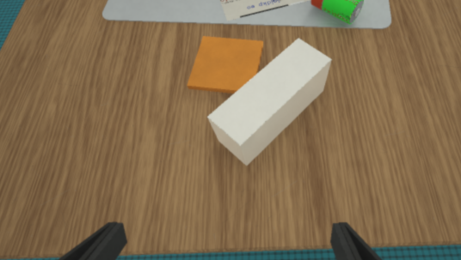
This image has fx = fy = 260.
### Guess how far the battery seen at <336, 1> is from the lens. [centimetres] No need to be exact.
27 centimetres

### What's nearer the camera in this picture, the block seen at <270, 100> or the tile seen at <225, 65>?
the block

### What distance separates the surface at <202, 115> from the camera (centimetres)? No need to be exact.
26 centimetres

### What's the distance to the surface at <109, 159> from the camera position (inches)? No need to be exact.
10 inches

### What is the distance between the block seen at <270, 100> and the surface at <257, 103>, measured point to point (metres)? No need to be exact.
0.01 metres

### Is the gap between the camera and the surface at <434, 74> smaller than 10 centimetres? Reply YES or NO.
NO

